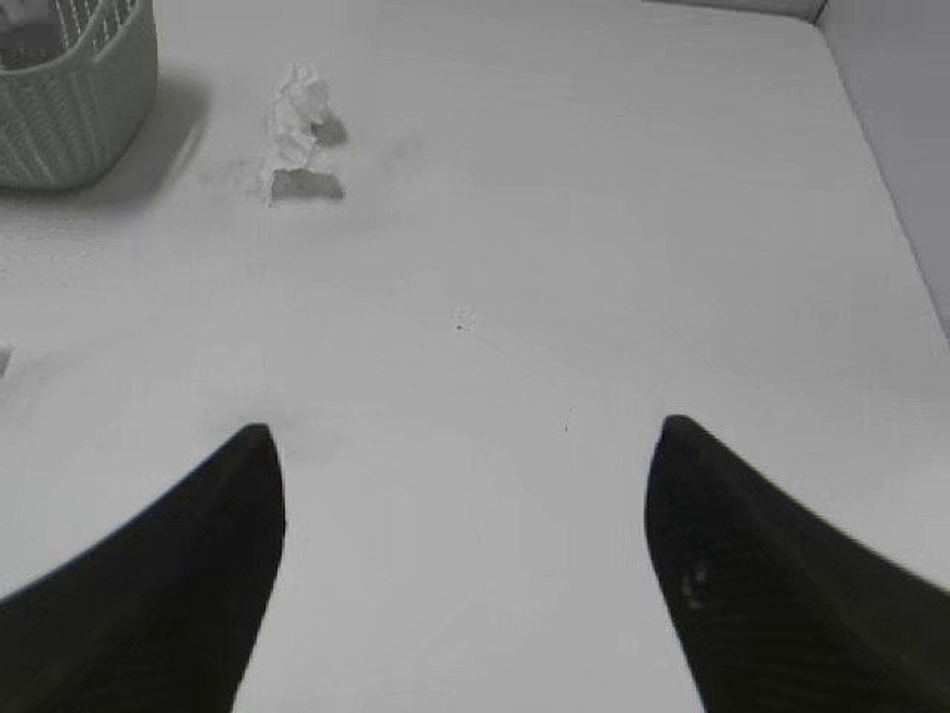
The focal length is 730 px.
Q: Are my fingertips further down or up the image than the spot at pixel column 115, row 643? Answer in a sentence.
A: In the image, the fingertips appear further up.
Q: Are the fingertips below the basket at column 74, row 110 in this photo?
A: Yes.
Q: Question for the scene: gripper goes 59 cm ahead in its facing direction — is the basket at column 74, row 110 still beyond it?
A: no
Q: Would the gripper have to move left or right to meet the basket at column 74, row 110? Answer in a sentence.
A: To grasp the basket at column 74, row 110, the jaws have to slide left.
